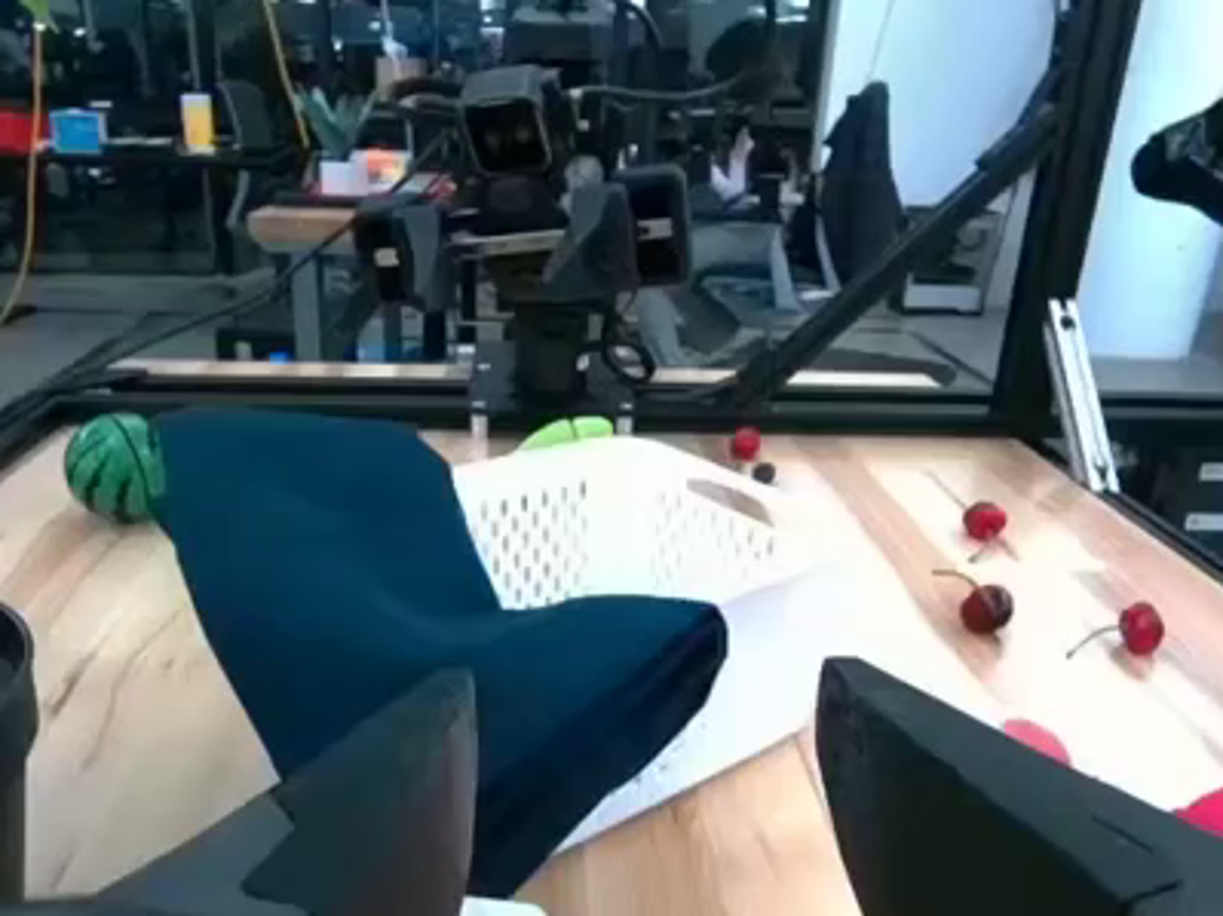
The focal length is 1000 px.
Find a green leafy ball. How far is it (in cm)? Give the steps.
Location: (114, 467)
Opposite edges: (114, 415), (114, 519)
Size in pixels = 519 - 415 = 104 px
Real size: about 5.9 cm
Distance from the camera = focal length * real size / size in pixels = 1000 * 5.9 / 104 = 56.7 cm
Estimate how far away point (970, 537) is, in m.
0.595
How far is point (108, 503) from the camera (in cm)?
56.2
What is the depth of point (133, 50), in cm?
408.3
